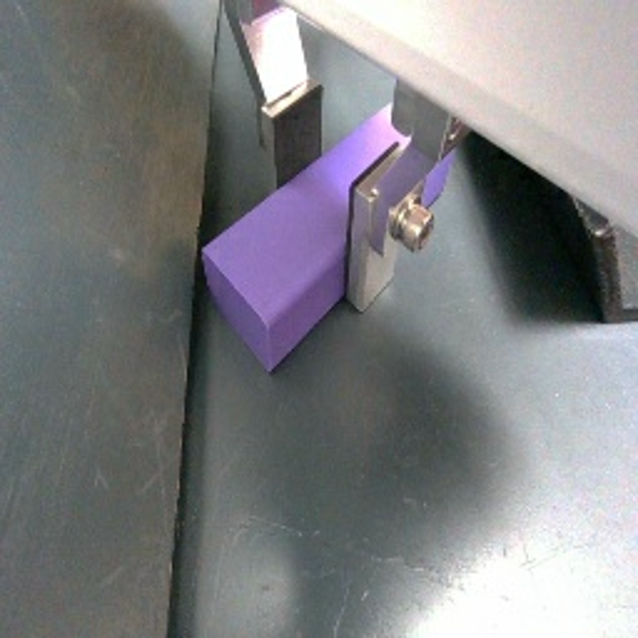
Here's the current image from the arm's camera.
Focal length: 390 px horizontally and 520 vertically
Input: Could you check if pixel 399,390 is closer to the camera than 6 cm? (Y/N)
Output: N
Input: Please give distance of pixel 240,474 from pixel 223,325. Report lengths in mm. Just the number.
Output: 41
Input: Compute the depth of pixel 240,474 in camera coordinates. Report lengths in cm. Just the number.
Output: 11.1
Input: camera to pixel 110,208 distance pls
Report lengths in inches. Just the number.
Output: 4.5
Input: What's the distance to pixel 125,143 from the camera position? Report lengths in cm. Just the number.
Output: 12.8
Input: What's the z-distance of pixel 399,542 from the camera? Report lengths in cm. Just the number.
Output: 10.4
